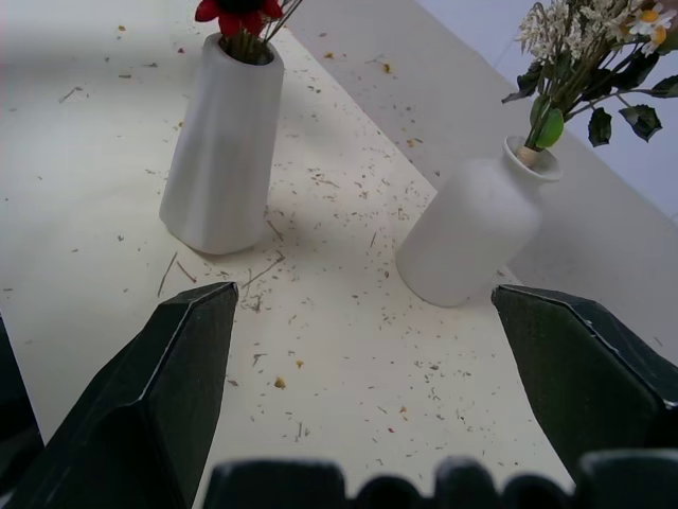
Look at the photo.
1. Give me the depth of the bottle seen at (x=471, y=234). Report lengths in mm.
302 millimetres
2. Estimate the true distance between pixel (x=479, y=267) and the bottle seen at (x=471, y=234). Report lengths in mm.
34 millimetres
3. Compute the norm of the vector from pixel (x=637, y=204) to pixel (x=413, y=153). Report lengths in mm.
405 millimetres
